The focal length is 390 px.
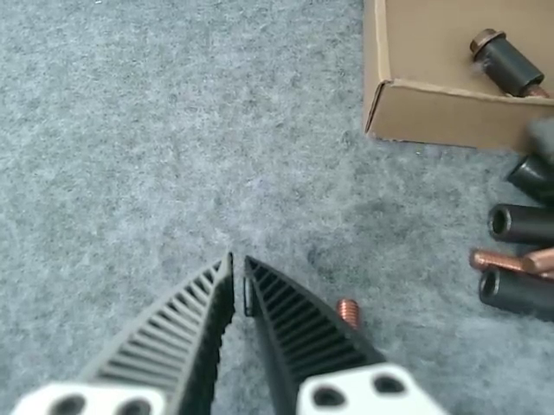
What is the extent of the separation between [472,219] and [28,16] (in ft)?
0.873

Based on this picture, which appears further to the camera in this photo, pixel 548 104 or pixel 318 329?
pixel 548 104

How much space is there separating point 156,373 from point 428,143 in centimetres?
16.7

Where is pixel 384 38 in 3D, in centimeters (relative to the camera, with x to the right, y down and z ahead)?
(5.1, -8.2, 18.5)

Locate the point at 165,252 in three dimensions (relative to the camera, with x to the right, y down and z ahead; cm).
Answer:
(-4.9, 1.8, 17.3)

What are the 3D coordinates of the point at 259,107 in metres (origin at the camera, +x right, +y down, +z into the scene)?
(-0.009, -0.055, 0.206)

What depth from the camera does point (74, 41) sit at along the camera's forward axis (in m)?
0.225

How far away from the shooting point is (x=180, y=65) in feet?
0.715

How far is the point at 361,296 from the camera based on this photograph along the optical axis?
0.534 feet

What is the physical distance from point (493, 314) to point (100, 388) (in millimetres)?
149

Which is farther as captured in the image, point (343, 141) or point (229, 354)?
point (343, 141)

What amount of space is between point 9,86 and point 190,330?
19.3cm

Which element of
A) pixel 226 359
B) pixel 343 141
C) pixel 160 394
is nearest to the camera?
pixel 160 394

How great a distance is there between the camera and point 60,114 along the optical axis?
0.673 feet

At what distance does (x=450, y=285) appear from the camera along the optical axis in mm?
164

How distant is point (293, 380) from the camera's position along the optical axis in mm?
81

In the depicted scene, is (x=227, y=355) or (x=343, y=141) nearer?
(x=227, y=355)

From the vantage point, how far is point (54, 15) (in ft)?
0.748

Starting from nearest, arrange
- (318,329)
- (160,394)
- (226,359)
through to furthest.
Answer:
1. (160,394)
2. (318,329)
3. (226,359)

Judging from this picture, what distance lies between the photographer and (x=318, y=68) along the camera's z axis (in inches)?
8.63

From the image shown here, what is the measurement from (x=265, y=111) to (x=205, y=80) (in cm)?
3.9

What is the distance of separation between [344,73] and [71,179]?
15.3cm

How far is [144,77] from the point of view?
0.702 ft
